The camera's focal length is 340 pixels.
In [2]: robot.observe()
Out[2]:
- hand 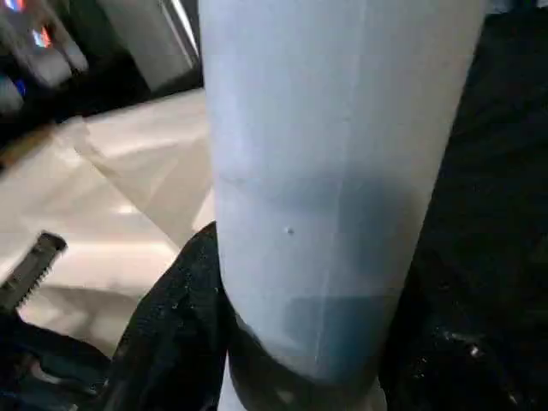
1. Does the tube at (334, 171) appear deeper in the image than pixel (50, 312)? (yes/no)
No.
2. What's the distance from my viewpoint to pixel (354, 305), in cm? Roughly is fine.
6cm.
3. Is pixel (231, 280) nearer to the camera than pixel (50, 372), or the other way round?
Pixel (231, 280).
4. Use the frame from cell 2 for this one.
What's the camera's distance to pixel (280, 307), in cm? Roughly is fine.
6cm.
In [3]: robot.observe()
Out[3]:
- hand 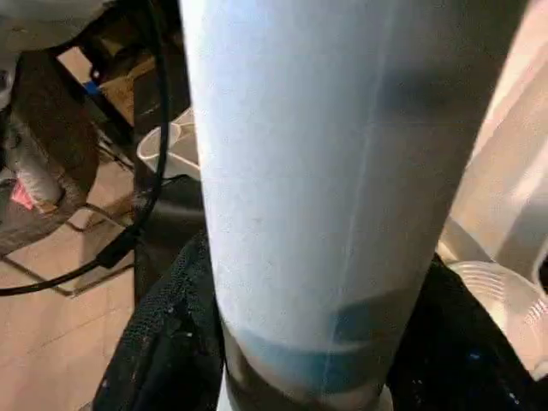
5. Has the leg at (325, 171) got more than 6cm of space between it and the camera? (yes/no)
No.
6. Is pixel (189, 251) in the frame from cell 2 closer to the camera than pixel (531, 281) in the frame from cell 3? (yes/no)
Yes.
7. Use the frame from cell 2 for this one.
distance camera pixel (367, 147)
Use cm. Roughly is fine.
5cm.
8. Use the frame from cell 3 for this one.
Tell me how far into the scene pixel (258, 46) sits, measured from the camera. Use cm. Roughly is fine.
4cm.
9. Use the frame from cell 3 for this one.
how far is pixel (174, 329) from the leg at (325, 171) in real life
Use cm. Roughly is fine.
4cm.
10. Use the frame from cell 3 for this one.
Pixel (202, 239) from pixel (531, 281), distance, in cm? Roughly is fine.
21cm.
